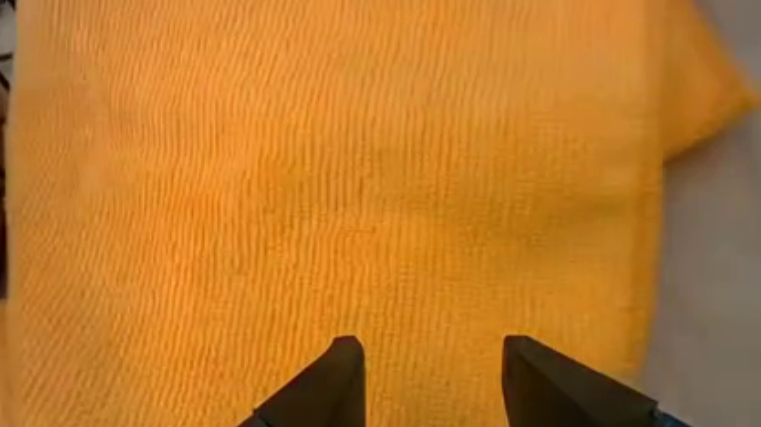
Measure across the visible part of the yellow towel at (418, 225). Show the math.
True size ≈ 15.7 cm
Opposite edges: (10, 225), (657, 225)
Size in pixels = 657 − 10 = 647 px
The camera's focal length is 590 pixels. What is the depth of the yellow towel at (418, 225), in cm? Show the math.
Depth = focal length × true size / size in pixels = 590 × 15.7 / 647 = 14.3 cm
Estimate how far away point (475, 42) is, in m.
0.137
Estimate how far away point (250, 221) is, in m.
0.140
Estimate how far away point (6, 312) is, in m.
0.148
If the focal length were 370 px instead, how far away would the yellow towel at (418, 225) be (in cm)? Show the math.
Depth = focal length × true size / size in pixels = 370 × 15.7 / 647 = 9.0 cm
